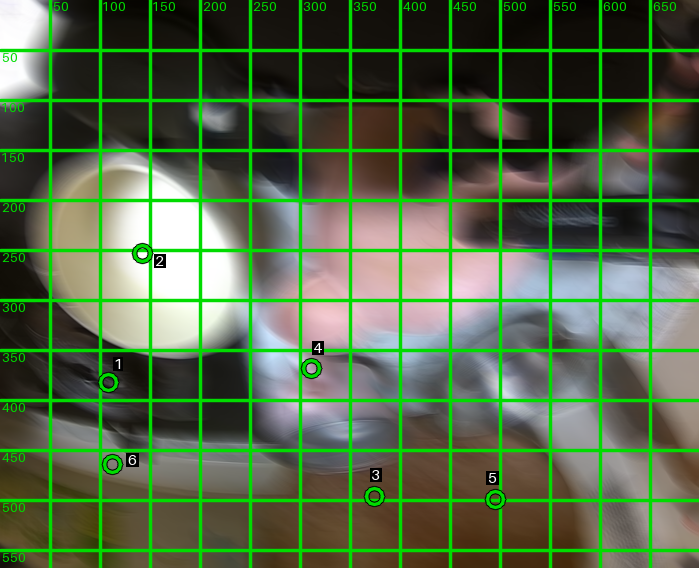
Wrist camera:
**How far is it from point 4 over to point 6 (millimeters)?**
446 mm

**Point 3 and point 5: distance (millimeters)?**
140 mm

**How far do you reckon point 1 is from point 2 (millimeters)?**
132 mm

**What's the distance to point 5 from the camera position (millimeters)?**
291 mm

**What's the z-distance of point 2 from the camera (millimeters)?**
180 mm

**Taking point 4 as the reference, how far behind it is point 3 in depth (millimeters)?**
81 mm

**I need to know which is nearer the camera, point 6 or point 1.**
point 1

